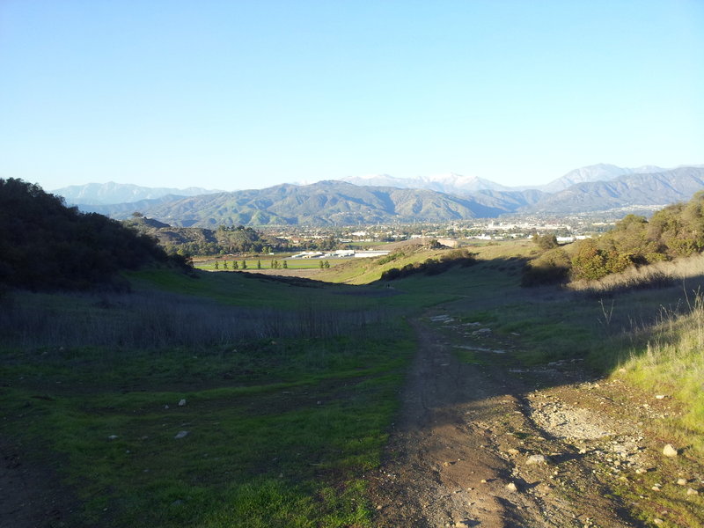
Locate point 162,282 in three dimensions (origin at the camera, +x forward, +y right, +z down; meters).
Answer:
(44.91, -17.54, 1.75)

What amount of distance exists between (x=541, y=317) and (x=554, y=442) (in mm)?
14548

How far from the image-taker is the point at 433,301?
1767 inches

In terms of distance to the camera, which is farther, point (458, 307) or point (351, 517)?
point (458, 307)

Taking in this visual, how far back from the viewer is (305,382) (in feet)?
40.2

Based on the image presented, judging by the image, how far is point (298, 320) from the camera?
21.4 meters

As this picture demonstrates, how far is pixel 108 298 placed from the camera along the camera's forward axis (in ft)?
92.3

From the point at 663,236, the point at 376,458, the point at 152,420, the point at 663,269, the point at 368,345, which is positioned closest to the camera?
the point at 376,458

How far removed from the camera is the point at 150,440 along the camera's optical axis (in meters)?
7.97

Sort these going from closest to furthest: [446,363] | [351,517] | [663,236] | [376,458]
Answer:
[351,517]
[376,458]
[446,363]
[663,236]

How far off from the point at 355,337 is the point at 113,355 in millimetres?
8637

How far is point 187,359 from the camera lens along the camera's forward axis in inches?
573

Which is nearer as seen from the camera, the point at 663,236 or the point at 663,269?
the point at 663,269

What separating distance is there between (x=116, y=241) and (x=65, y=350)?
115ft

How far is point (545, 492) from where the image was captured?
587 cm

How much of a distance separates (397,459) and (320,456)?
1.11 meters

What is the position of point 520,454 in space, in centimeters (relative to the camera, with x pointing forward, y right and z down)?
(709, 246, 278)

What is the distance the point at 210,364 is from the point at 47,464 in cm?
700

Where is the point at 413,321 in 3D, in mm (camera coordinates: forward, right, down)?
(29375, 3700, 3487)

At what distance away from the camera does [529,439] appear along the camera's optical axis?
772 centimetres

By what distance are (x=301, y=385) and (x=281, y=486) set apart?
607 cm

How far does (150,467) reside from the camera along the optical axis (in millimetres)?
6855

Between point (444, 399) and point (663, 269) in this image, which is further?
point (663, 269)
